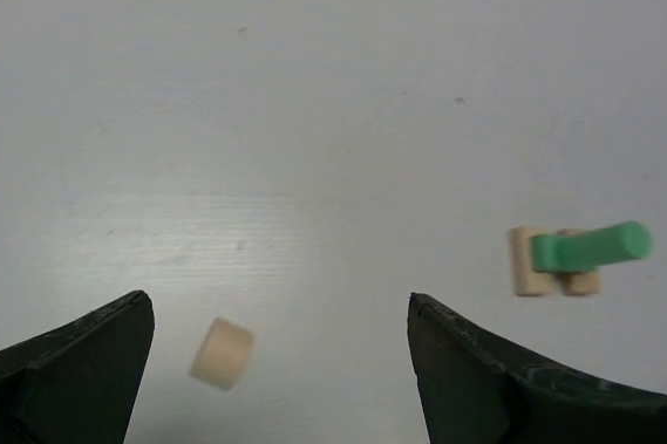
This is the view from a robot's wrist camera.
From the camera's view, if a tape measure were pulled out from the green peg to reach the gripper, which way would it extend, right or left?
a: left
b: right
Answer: a
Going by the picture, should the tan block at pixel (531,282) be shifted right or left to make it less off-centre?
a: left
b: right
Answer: a
